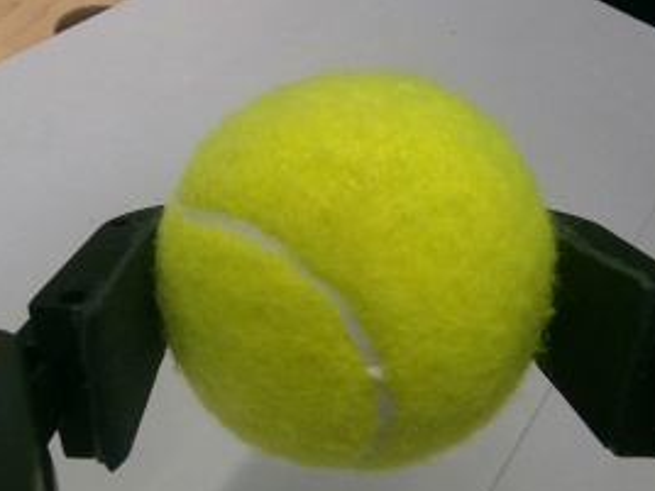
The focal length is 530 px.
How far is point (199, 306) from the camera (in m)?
0.085
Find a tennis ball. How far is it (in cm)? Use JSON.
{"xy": [355, 243], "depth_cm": 7.5}
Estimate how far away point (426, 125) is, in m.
0.080
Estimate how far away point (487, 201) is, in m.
0.079
